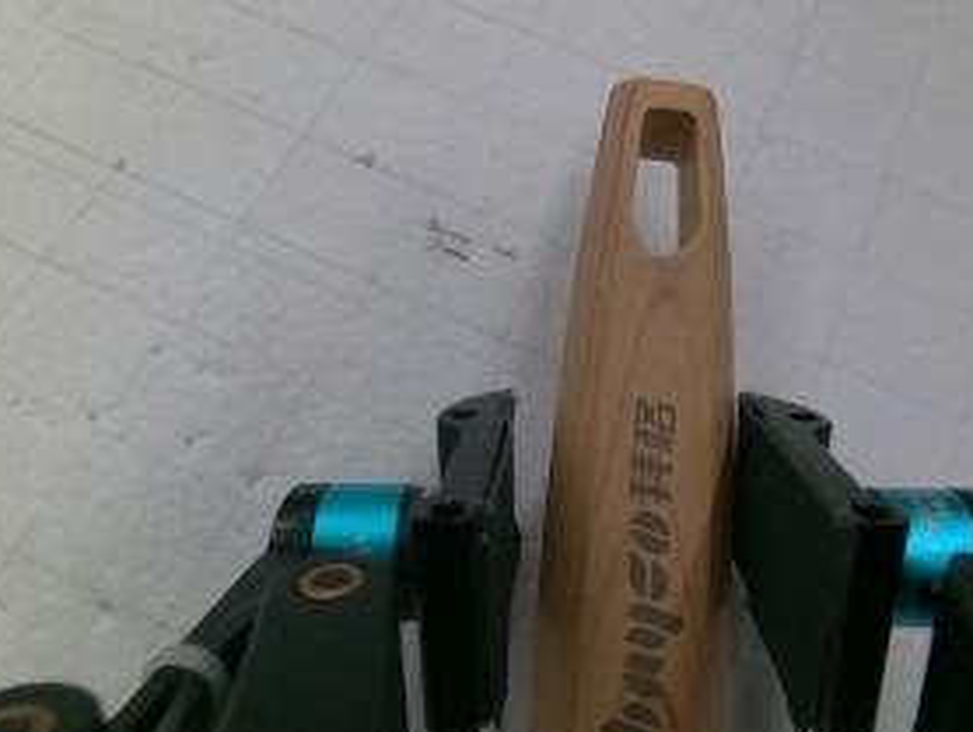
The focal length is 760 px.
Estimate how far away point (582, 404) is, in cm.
8.3
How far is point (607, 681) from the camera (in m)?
0.085
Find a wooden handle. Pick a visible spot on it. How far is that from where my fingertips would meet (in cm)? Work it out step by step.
Where the fingertips would meet: at (618, 470), depth ≈ 11.4 cm
Wooden handle: at (631, 600), depth ≈ 8.6 cm
Forward = object depth - fingertip depth = 8.6 - 11.4 = -2.8 cm
Right of the fingertips ≈ -0.1 cm
Down from the fingertips ≈ 1.3 cm
Distance = sqrt(forward^2 + right^2 + down^2) = sqrt((-2.8)^2 + (-0.1)^2 + 1.3^2) = 3.1 cm
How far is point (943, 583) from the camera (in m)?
0.069
